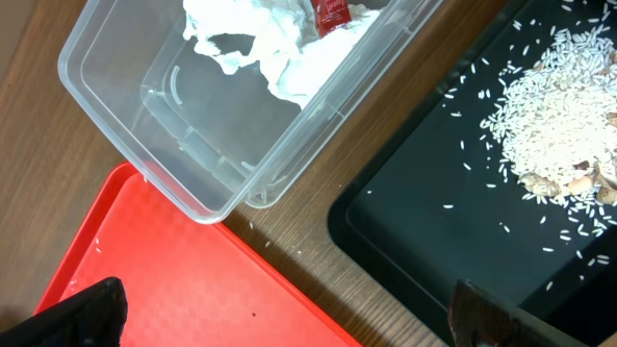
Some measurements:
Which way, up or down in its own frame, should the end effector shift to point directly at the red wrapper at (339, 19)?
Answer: up
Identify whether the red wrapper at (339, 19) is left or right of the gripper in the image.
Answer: right
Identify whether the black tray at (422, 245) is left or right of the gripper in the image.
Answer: right
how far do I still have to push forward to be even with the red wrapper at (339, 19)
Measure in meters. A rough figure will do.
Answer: 0.21 m
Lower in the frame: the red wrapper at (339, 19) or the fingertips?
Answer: the fingertips
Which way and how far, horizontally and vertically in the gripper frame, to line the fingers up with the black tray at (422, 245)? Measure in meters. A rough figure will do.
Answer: 0.11 m right; 0.10 m down
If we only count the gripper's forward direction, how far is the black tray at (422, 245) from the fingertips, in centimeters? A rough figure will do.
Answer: 16 cm
